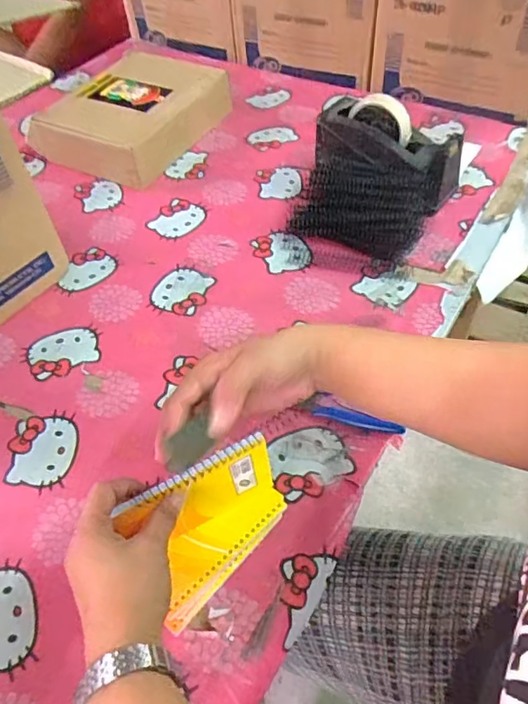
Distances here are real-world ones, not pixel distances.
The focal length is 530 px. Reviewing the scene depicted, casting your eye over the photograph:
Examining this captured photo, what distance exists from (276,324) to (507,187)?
41.2 centimetres

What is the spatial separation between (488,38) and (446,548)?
2.427ft

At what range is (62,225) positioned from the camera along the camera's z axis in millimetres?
750

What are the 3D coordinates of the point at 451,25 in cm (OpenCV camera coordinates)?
(28.1, -49.0, 79.0)

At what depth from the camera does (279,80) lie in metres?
0.96

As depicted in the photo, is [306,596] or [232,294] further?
[232,294]

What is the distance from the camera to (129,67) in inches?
34.36

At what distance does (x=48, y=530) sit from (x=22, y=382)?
183 mm

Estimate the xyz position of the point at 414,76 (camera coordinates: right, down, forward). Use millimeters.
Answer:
(251, -459, 876)

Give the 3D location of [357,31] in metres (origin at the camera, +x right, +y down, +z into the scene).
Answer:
(0.155, -0.534, 0.876)

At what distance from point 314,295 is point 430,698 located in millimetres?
421

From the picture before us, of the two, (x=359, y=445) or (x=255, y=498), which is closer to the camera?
(x=255, y=498)

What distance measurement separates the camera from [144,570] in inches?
13.65

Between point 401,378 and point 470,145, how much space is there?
1.930 feet

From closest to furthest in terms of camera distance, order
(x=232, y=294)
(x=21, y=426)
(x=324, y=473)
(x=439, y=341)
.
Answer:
(x=439, y=341), (x=324, y=473), (x=21, y=426), (x=232, y=294)

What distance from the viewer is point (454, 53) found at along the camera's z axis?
32.20 inches

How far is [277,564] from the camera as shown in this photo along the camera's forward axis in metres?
0.46

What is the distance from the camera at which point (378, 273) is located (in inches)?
26.28

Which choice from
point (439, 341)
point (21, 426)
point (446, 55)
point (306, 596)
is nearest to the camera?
point (439, 341)

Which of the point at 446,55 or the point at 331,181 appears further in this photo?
the point at 446,55

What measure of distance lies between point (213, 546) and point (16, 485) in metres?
0.22

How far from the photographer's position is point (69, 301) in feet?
2.20

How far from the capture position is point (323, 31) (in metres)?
0.90
